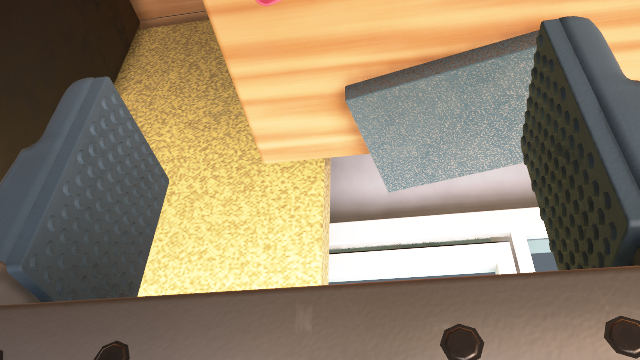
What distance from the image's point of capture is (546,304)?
0.062m

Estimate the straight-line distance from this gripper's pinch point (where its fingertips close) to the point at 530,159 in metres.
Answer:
0.051

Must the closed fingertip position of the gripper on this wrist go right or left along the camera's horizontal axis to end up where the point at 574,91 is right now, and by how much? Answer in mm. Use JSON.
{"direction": "right", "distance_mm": 44}

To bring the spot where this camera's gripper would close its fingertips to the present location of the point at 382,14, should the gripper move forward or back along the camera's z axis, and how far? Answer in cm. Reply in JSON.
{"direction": "forward", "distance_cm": 48.9}

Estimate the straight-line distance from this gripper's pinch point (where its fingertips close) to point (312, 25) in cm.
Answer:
53.0

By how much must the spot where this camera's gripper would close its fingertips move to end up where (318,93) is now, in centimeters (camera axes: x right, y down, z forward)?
(-0.3, -9.9, 58.3)

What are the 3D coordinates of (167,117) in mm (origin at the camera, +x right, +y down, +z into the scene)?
(-339, -139, 1186)

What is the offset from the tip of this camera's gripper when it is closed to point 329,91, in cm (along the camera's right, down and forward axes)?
(1.1, -10.1, 57.9)

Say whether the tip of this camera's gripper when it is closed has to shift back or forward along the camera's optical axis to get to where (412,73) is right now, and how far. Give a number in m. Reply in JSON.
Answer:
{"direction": "forward", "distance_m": 0.535}

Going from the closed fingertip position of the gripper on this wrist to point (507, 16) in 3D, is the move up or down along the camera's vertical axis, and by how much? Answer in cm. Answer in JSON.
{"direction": "up", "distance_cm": 17.3}

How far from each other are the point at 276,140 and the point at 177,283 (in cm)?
31.1

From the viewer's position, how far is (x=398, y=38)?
644 mm

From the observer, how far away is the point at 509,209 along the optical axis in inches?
41.34

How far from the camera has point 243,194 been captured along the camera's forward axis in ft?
3.276

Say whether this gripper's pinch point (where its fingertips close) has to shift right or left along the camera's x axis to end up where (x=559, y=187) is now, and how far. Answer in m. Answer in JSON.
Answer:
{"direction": "right", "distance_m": 0.046}

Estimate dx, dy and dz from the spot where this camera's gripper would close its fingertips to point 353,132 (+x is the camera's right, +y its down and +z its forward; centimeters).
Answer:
(4.7, -5.2, 63.6)

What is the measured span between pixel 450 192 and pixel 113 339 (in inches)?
46.03

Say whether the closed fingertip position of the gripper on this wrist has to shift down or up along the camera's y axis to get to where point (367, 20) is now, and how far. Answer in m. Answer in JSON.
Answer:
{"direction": "up", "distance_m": 0.171}

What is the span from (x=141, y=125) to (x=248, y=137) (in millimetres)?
265

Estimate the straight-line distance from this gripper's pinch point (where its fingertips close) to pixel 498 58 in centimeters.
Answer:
55.2
